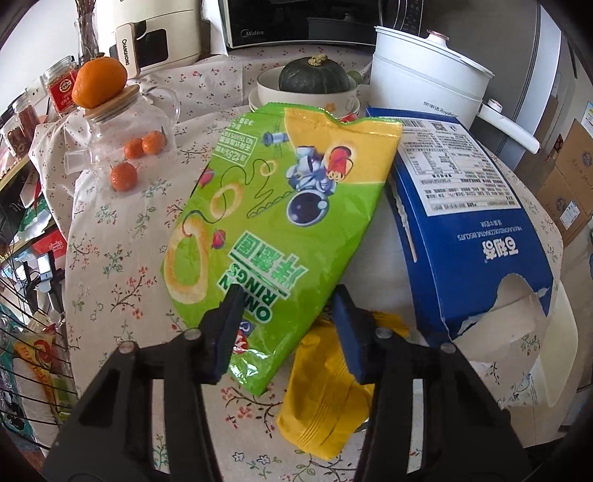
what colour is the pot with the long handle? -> The pot is white.
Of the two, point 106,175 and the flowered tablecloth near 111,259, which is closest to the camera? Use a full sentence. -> Between point 106,175 and the flowered tablecloth near 111,259, the one closer to the camera is the flowered tablecloth near 111,259.
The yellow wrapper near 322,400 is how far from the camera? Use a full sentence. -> The distance between the lens and the yellow wrapper near 322,400 is 90 mm.
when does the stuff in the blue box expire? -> Can't tell the expiry date from this photo.
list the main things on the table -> snack bag, yellow wrapper, blue box, pot, squash in a bowl, glass teapot, orange, small orange-red fruits, air-fryer-like appliance, microwave
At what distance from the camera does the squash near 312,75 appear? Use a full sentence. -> From the lens, the squash near 312,75 is about 240 mm away.
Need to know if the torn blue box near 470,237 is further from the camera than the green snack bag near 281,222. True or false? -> false
